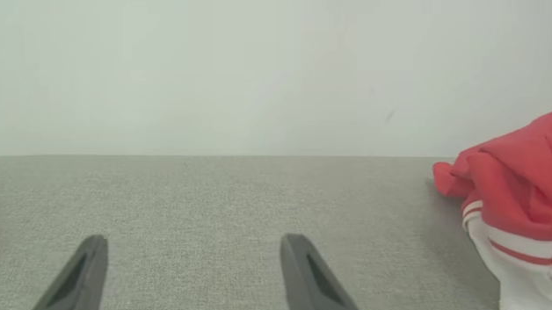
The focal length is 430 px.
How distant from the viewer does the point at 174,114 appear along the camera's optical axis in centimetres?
60.4

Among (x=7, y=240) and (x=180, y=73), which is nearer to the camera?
(x=7, y=240)

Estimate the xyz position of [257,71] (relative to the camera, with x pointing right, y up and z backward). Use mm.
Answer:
(-27, 111, -606)

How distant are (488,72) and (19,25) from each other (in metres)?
0.63

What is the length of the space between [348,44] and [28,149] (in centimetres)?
47.5

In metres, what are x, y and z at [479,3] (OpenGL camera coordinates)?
(0.252, 0.186, -0.627)

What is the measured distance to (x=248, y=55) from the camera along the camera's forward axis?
0.60m

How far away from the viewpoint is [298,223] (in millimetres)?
324

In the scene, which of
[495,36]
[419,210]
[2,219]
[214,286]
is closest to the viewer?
[214,286]

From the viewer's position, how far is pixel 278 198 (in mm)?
359

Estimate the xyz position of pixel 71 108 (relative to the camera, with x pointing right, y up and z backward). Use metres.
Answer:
(-0.288, 0.071, -0.575)

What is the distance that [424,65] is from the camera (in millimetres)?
642

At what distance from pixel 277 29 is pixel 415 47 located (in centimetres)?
18.6

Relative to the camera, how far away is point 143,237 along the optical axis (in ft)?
0.94

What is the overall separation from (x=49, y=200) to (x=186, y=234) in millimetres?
130

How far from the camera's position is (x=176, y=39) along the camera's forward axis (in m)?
0.57

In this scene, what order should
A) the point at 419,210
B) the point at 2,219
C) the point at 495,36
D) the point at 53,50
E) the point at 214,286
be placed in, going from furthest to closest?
1. the point at 495,36
2. the point at 53,50
3. the point at 419,210
4. the point at 2,219
5. the point at 214,286

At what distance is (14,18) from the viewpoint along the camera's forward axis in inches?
20.75

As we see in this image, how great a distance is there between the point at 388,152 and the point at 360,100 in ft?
0.31

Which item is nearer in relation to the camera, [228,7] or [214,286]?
[214,286]

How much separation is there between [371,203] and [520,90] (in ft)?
1.39

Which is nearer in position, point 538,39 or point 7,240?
point 7,240

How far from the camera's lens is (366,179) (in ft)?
1.36
